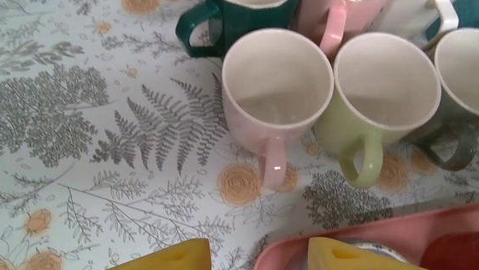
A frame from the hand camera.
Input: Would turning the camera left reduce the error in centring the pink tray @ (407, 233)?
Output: No.
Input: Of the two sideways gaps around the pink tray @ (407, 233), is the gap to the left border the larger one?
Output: Yes.
